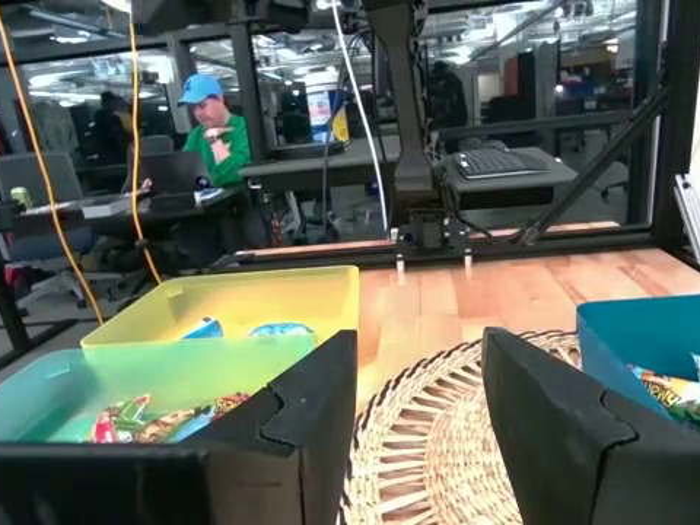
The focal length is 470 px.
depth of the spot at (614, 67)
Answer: Somewhere near 128.6 in.
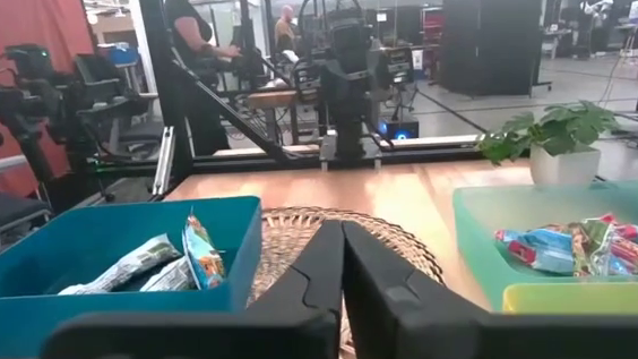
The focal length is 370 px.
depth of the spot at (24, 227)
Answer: Somewhere near 63.5 in.
